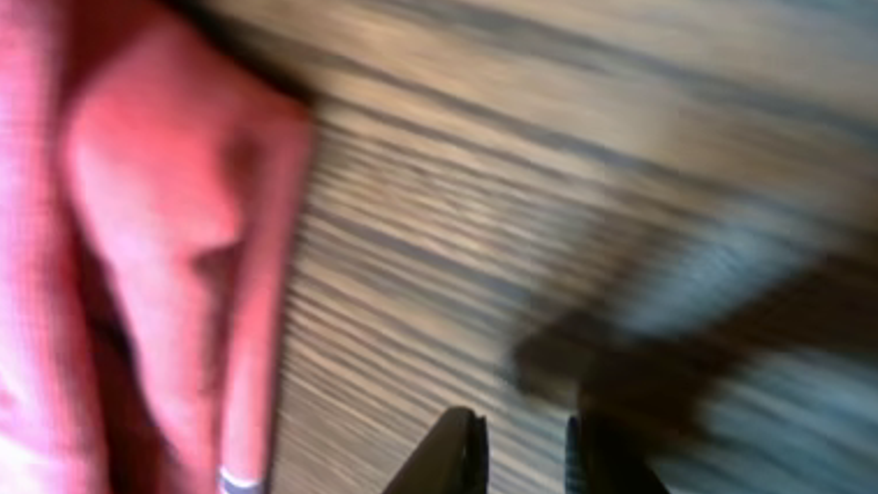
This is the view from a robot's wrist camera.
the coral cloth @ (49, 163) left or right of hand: Left.
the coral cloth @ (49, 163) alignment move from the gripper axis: 59 millimeters to the left; 33 millimeters up.
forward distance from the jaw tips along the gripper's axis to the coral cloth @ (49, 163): 13 millimeters.
